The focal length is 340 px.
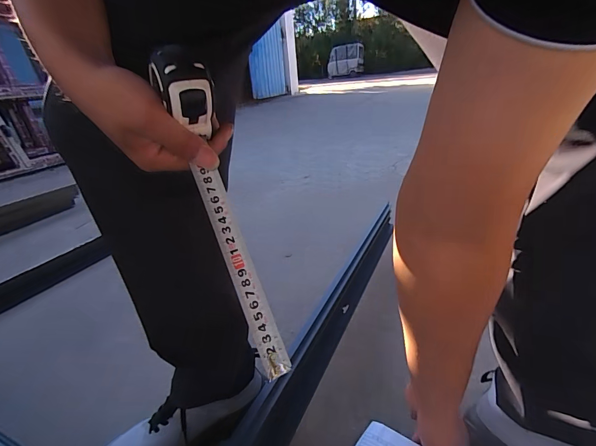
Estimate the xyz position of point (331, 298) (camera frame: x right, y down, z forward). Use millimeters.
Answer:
(66, 151, 674)

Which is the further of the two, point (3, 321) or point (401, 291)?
point (3, 321)

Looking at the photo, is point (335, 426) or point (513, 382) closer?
point (513, 382)

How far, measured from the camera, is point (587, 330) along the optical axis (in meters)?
0.37

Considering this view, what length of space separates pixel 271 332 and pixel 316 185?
6.495 feet

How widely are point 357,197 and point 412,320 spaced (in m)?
1.83

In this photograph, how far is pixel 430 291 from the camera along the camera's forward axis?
31.4cm

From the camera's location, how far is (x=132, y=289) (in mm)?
451

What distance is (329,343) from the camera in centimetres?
64.2

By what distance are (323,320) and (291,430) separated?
19.6cm

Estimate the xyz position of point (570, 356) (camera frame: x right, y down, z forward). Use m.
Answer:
(0.308, 0.151, 0.383)

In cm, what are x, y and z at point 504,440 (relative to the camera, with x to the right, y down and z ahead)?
(27.6, 29.1, 45.2)

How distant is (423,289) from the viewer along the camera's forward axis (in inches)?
12.60

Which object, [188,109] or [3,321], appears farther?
[3,321]

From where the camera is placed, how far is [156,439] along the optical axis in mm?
489

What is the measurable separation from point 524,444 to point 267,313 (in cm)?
40.3

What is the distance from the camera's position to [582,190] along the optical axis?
37.1 centimetres

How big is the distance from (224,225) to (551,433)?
45.5 cm

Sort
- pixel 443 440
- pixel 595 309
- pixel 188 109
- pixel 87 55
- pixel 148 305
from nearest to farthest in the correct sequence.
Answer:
pixel 188 109 < pixel 87 55 < pixel 595 309 < pixel 443 440 < pixel 148 305

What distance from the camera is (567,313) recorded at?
38.3 cm

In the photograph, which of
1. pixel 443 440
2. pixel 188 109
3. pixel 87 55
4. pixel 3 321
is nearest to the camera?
pixel 188 109

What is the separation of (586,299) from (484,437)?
24.8 cm

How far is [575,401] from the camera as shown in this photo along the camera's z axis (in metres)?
0.39
